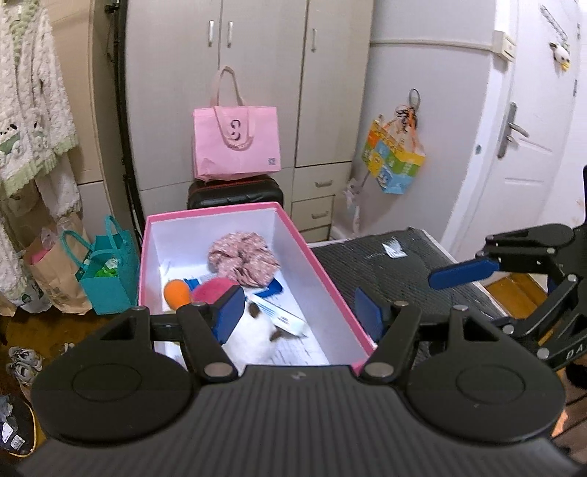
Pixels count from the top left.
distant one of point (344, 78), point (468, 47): point (344, 78)
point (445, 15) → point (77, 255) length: 1676 millimetres
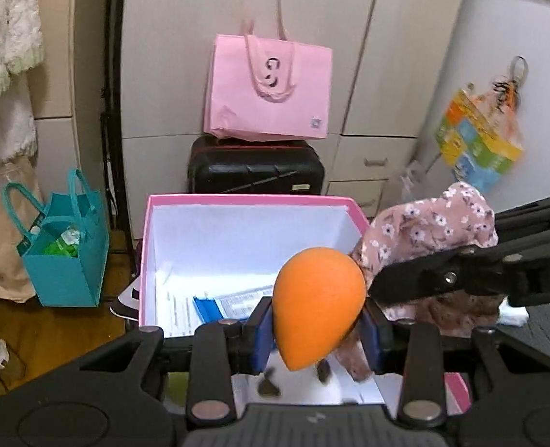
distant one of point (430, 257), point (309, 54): point (309, 54)
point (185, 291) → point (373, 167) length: 1100 millimetres
